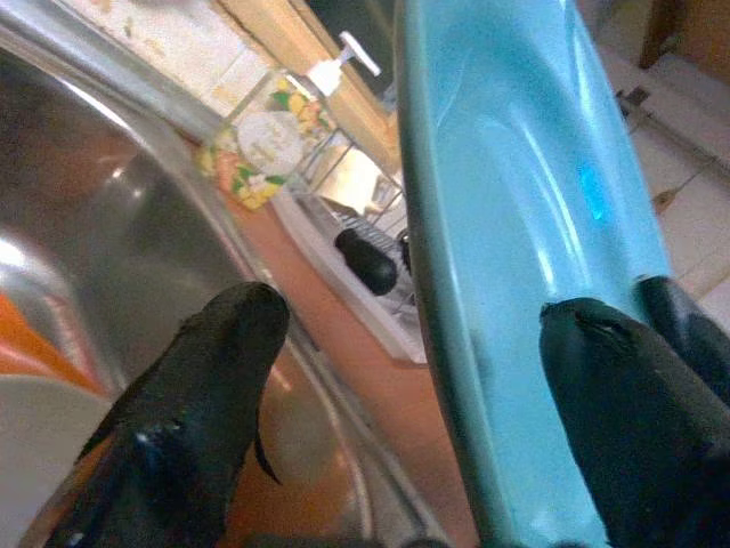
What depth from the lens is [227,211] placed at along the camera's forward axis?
38.0 centimetres

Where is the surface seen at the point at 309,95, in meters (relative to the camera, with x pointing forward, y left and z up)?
(0.410, 0.054, 0.164)

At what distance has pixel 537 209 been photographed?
7.68 inches

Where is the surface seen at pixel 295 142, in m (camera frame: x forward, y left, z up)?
(0.424, 0.068, 0.125)

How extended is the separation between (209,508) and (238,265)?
0.925 feet

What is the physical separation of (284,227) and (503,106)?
0.34m

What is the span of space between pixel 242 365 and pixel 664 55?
1041 mm

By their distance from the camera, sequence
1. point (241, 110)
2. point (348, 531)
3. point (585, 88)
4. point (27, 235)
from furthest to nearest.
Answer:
point (241, 110), point (27, 235), point (348, 531), point (585, 88)

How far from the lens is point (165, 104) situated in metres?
0.42

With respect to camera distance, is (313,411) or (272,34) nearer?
(313,411)

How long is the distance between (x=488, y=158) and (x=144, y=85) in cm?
35.0

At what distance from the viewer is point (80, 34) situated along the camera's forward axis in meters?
0.35

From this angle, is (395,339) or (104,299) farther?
(395,339)

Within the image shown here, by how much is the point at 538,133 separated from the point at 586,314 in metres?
0.13

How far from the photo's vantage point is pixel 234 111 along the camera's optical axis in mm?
415

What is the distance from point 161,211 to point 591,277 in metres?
0.30

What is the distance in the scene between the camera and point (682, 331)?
211 mm

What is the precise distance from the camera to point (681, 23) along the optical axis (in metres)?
0.76

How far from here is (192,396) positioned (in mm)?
63

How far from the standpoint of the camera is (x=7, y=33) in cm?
29.5

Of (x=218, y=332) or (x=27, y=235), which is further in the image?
(x=27, y=235)

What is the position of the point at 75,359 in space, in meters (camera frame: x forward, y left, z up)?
(0.344, 0.222, -0.062)

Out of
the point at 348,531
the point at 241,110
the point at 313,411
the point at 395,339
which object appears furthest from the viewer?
the point at 395,339
